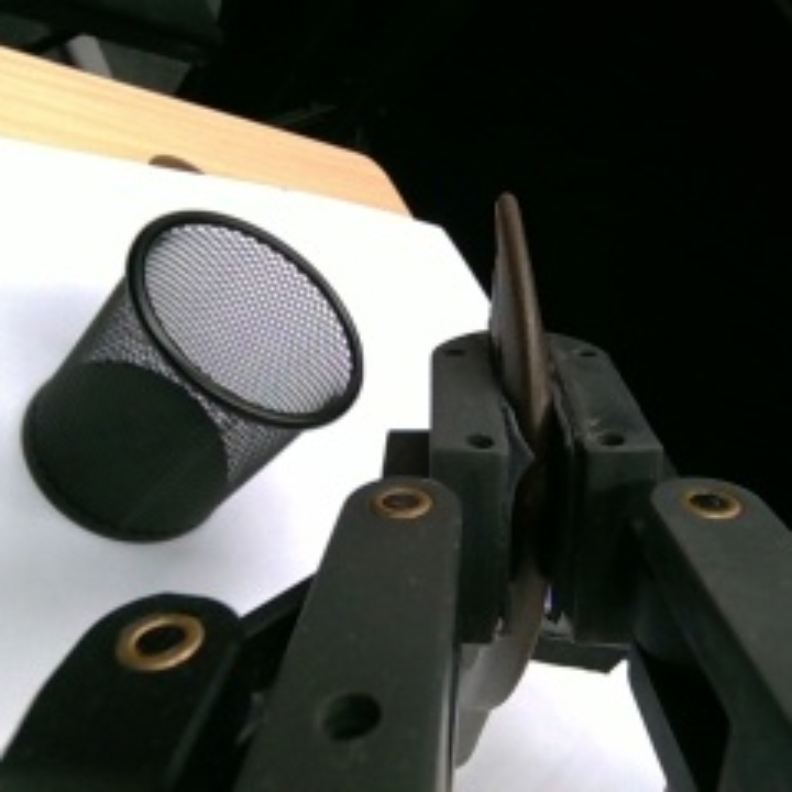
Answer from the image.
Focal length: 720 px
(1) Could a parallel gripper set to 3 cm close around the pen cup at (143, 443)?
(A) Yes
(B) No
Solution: B
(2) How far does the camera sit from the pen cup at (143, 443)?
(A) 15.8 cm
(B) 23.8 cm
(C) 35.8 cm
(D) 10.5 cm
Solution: B
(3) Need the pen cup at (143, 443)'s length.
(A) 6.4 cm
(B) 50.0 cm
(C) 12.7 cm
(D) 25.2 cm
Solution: C
